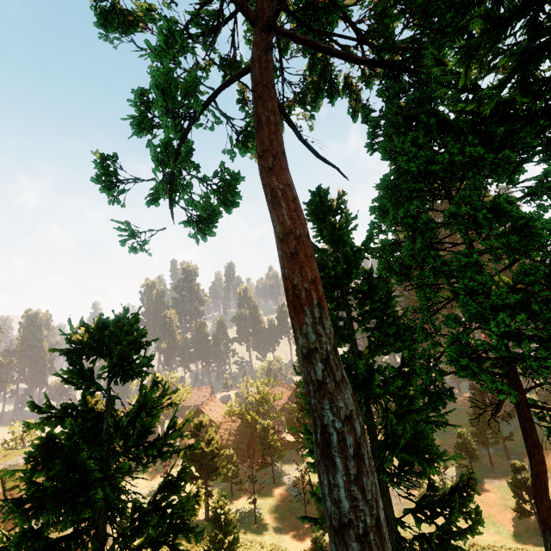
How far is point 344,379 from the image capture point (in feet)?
23.1

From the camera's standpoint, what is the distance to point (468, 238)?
12.1 metres

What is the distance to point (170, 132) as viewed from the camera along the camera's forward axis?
1114cm

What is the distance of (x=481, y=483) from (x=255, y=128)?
48.2 m

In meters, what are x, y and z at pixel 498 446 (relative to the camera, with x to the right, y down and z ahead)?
(34.11, 26.09, 42.06)

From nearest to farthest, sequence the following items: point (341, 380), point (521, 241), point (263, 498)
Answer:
point (341, 380), point (521, 241), point (263, 498)

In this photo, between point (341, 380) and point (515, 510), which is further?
point (515, 510)

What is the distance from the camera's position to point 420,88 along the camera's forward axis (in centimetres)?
1414

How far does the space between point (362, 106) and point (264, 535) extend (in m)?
41.6

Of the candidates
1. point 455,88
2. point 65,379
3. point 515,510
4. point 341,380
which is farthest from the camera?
point 515,510

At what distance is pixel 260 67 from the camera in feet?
37.8

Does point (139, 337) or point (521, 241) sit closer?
point (521, 241)

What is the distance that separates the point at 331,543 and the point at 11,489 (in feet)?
93.0

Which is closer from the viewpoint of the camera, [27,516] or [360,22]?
[27,516]

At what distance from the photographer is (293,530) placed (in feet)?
104

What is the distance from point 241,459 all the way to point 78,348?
47000 millimetres

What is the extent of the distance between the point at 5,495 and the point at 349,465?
2936 centimetres

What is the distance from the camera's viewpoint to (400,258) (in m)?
13.5

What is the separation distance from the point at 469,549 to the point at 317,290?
33.5 meters

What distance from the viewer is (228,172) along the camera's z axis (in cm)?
1524

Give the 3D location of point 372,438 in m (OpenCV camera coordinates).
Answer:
(4.51, 7.59, 12.82)

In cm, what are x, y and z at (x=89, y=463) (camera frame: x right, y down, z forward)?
(-641, 647, 947)

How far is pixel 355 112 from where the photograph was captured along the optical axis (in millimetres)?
20547
